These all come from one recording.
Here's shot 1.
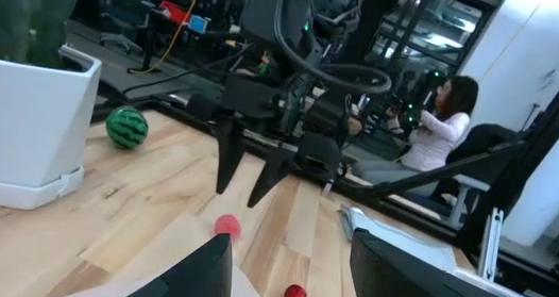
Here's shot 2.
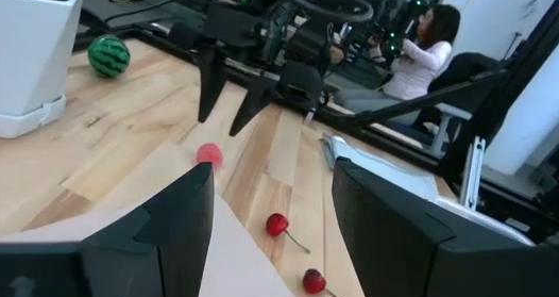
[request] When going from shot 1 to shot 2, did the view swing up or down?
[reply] down
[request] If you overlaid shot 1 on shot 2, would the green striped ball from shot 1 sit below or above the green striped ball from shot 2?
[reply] below
